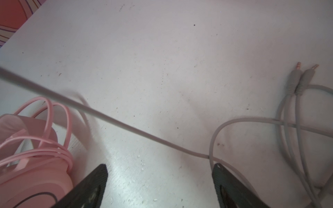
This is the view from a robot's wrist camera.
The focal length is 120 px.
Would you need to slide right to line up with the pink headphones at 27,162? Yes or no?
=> No
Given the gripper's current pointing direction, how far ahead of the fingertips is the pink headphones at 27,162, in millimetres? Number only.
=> 28
